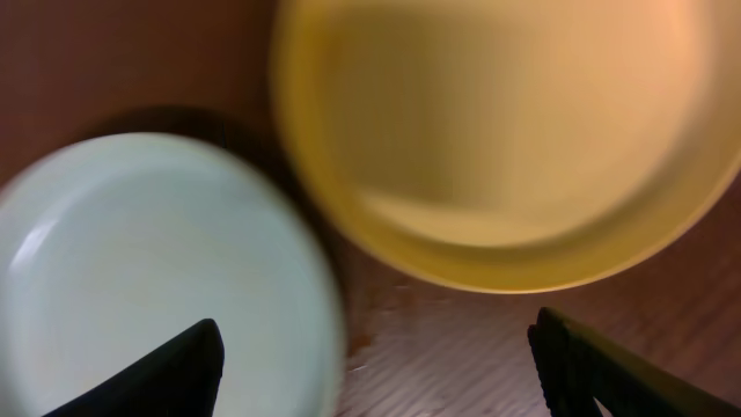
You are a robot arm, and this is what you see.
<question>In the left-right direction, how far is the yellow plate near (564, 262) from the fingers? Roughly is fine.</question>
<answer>Right: 8 cm.</answer>
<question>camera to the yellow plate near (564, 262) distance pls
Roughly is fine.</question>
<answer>Approximately 16 cm.</answer>
